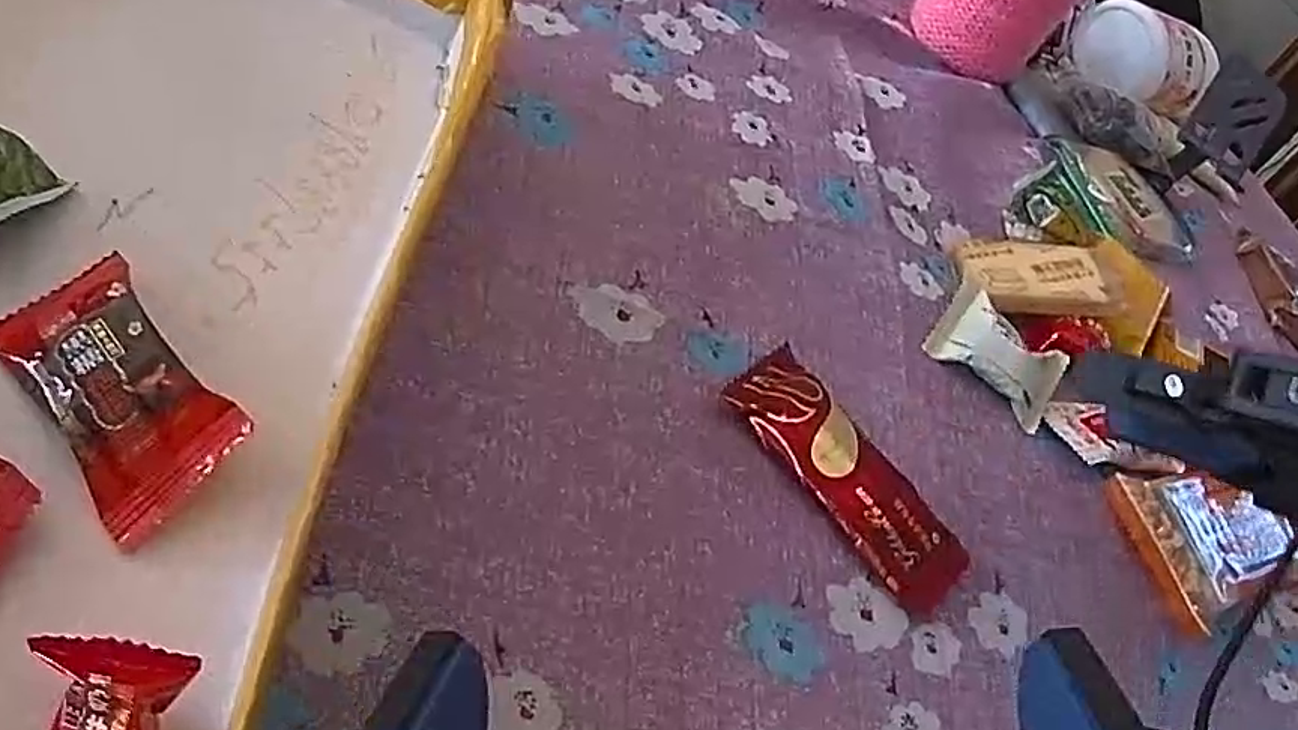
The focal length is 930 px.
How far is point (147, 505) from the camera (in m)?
0.15
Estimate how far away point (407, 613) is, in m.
0.18
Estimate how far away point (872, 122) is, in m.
0.41
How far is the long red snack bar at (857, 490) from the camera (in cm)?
26.6
